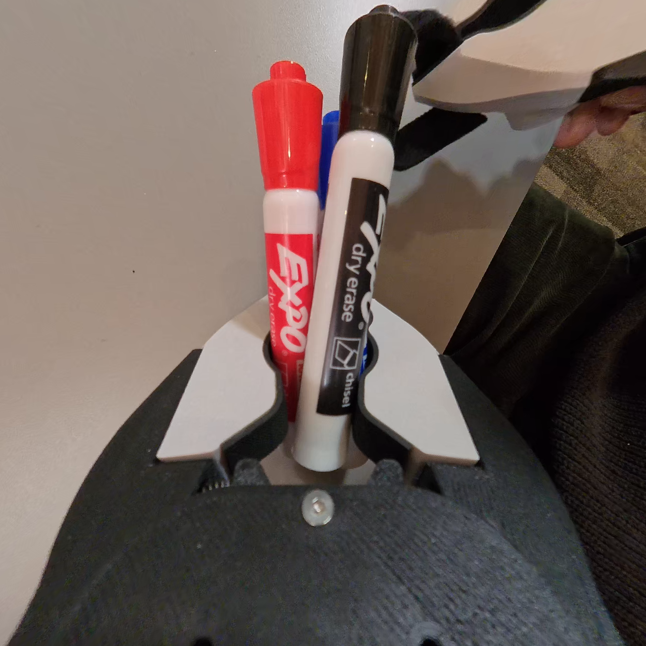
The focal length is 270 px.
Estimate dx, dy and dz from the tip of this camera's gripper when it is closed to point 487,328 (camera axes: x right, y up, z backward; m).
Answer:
(0.159, -0.014, -0.115)

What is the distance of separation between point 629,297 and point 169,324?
349mm

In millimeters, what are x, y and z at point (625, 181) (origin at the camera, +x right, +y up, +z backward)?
(1197, 558, -1072)

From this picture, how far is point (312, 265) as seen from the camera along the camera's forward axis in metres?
0.080

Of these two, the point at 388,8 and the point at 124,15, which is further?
the point at 124,15

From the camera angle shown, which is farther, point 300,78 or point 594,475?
point 594,475

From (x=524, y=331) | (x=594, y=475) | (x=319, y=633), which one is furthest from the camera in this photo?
(x=524, y=331)

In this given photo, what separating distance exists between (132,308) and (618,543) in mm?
300

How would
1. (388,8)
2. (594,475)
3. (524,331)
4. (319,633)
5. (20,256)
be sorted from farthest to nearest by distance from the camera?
(524,331), (594,475), (20,256), (388,8), (319,633)

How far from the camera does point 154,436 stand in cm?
6.6

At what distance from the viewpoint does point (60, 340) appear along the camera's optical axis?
0.126 meters

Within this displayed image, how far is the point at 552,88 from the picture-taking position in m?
0.087

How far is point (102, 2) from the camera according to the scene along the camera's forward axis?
122 millimetres

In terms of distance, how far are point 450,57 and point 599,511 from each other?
254mm

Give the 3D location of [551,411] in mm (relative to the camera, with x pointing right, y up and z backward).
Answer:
(176, -68, -209)

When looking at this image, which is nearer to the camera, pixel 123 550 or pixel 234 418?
pixel 123 550

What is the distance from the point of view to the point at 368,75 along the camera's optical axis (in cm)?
6.3

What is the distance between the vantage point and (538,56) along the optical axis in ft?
0.277

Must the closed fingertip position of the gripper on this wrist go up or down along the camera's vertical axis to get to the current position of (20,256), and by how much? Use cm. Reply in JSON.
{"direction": "up", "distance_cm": 2.1}

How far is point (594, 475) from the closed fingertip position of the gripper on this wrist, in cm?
20.7

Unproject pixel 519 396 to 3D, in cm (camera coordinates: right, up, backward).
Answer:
(17.3, -6.5, -24.0)

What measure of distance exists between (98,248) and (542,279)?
13.05 inches

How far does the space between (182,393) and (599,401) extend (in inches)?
10.62

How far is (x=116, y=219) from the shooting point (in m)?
0.128

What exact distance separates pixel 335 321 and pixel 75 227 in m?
0.135

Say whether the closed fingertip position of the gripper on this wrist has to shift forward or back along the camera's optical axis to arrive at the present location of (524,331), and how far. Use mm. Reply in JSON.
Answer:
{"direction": "forward", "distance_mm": 107}

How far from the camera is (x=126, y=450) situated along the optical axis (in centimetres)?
6.3
